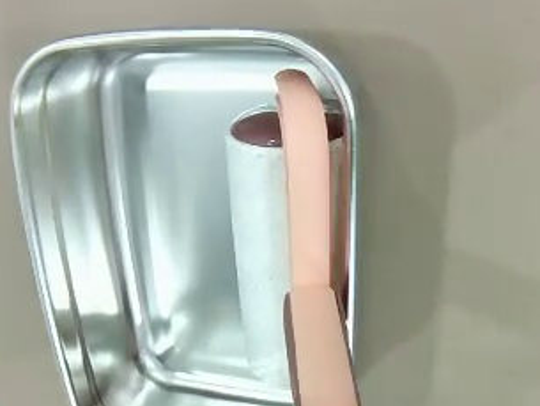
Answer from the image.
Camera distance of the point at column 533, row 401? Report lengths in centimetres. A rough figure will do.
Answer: 26
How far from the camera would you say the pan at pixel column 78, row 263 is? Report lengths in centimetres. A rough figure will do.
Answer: 27
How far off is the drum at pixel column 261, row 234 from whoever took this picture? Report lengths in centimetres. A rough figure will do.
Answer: 21
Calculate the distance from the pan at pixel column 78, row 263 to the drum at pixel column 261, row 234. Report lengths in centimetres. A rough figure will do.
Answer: 10
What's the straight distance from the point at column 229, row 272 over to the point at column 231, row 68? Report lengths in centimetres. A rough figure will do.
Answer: 9
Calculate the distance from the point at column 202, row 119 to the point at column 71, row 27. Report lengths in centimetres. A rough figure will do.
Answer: 7
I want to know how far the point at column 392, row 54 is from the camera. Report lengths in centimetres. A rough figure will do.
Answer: 23
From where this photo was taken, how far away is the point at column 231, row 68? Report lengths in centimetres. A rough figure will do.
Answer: 25
